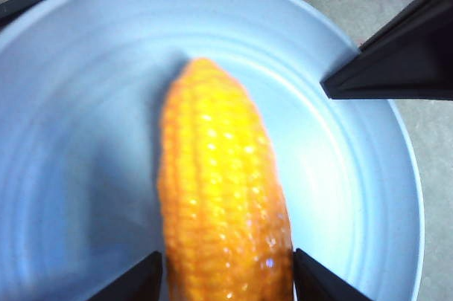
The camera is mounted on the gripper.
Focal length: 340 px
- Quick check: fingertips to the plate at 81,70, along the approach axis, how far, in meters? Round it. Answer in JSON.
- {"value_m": 0.03}
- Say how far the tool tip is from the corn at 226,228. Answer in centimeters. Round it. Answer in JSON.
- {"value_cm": 2}
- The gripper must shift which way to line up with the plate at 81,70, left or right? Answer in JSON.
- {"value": "left"}
